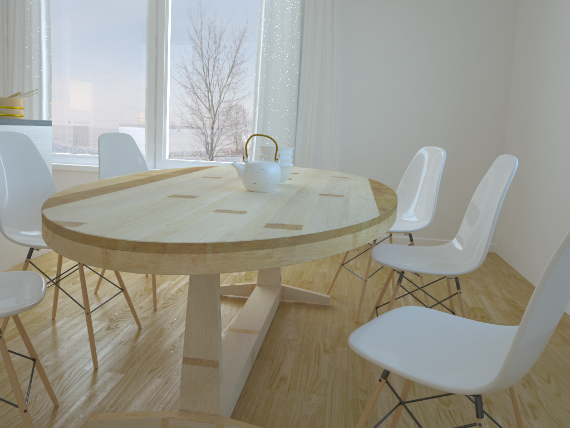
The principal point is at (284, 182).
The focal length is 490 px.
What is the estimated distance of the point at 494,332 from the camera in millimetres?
1255

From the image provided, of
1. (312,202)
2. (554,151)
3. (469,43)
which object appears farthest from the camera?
(469,43)

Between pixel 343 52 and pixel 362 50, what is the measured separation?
159 millimetres

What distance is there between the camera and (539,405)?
1.80m

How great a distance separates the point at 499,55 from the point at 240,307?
9.73 ft

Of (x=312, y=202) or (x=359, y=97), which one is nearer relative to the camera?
(x=312, y=202)

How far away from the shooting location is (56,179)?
4.67 m

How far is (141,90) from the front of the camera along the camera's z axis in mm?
4568

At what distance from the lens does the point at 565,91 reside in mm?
2965

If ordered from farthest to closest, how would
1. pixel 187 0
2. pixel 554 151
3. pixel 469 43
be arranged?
pixel 187 0 → pixel 469 43 → pixel 554 151

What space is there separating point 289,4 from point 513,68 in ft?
6.26

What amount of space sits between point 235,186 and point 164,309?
101 cm

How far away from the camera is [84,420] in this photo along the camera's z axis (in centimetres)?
159

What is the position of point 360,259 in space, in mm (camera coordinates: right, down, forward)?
(581, 584, 3766)

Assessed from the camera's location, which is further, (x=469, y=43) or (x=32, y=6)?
(x=32, y=6)

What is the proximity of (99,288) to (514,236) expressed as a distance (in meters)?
2.95

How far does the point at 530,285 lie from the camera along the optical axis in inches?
129

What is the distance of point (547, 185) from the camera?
316 cm

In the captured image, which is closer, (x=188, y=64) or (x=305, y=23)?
(x=305, y=23)

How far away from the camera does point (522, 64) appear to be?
3761 millimetres

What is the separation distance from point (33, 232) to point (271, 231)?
1.44 meters

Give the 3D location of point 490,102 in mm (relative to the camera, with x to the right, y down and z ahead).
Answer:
(1696, -661, 4073)

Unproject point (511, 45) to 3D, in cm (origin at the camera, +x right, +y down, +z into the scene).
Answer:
(184, -112, 401)
